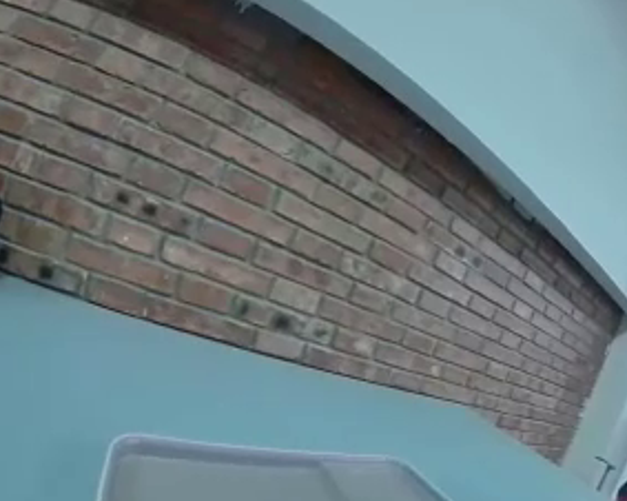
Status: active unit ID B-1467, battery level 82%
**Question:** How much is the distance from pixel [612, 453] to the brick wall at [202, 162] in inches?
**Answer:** Approx. 78.2 inches.

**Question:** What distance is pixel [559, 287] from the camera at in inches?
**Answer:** Approx. 40.8 inches.

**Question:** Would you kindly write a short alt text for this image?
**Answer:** A slanted view of a brick wall with pale blue areas above and below it.

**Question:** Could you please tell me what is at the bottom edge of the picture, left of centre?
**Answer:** It is part of a pale, tray-like container with a rounded corner.

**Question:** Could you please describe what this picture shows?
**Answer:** The picture shows a tilted view of a reddish-brown brick wall between pale blue surfaces, with part of a light-coloured, tray-like container at the bottom.

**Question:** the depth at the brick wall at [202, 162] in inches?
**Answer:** Approx. 30.1 inches.

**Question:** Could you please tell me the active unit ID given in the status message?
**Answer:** B-1467

